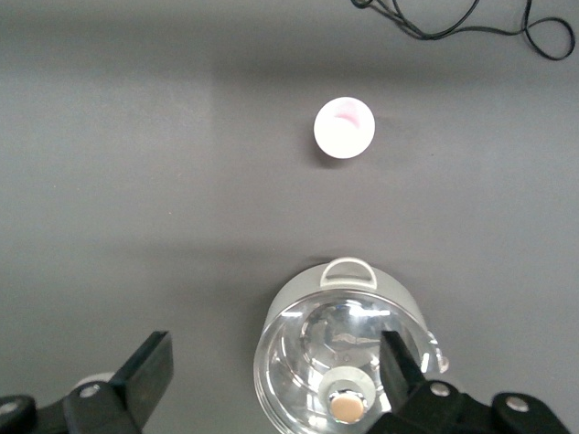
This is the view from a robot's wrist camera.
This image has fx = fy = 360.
The image puts the point at (11, 68) at a depth of 57.4 cm.
The estimated distance from the point at (502, 70) to the point at (479, 155) is 12.2 cm.
Seen from the camera, the point at (479, 155) lies at a depth of 52.0 cm.
